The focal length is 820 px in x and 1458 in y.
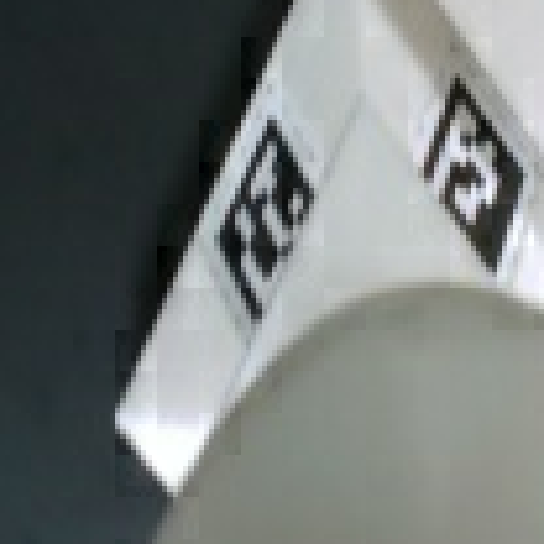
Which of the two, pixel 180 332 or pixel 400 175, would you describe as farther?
pixel 180 332

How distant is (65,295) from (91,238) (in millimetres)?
10

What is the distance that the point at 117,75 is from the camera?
0.193 m

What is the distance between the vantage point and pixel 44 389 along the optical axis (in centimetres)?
20.5

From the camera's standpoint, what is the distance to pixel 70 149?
0.196 meters

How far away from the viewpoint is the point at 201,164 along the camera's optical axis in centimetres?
19.3

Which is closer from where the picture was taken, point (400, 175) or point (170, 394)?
point (400, 175)

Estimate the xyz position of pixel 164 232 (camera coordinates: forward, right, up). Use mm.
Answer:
(196, -25, 5)

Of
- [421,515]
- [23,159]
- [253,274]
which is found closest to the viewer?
[421,515]

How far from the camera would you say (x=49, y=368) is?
0.669ft

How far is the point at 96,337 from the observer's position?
0.661ft

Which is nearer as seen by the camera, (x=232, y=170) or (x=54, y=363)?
(x=232, y=170)

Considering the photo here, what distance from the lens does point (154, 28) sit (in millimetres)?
191

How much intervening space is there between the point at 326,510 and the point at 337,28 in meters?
0.110

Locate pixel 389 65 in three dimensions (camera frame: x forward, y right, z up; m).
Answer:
(0.170, 0.024, 0.024)

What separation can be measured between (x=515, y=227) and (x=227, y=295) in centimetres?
6.3

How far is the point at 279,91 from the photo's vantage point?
178 millimetres

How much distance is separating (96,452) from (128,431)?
1.5cm

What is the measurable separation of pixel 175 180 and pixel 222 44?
0.069 feet

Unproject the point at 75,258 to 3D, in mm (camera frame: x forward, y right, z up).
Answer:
(200, -45, 2)

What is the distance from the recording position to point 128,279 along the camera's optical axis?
0.652 feet

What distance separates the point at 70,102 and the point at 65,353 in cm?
3.4

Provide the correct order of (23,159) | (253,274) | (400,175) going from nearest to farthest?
(400,175), (253,274), (23,159)
